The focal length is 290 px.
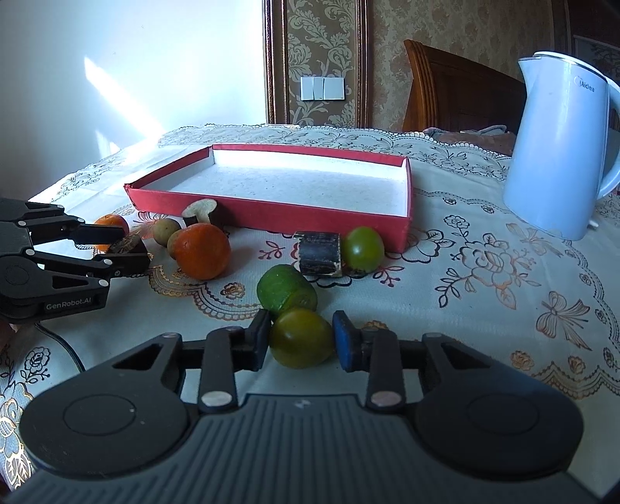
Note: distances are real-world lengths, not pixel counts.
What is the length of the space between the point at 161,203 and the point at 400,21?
1273mm

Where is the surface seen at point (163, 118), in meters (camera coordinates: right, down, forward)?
(-0.492, -0.458, 0.875)

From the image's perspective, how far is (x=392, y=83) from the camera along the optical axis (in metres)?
1.075

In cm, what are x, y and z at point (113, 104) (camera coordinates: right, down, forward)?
(-66.2, -50.1, 76.9)

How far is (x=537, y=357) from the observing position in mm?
136

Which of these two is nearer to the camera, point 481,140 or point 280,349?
point 280,349

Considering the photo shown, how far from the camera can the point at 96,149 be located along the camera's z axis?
2.695 feet

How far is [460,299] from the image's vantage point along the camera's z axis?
0.188m

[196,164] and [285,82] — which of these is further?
[285,82]

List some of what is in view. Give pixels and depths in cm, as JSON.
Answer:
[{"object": "green fruit", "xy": [301, 343], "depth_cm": 12.2}, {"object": "cut lime", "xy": [287, 291], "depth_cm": 14.8}]

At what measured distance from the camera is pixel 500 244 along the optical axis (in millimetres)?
247

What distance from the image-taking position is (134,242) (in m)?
0.224

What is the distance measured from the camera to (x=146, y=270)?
226 millimetres

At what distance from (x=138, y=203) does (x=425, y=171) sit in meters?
0.410

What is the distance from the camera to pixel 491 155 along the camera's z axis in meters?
0.512

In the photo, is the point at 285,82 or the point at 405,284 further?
the point at 285,82

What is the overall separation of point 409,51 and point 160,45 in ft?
3.283

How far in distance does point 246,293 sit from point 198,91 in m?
0.935
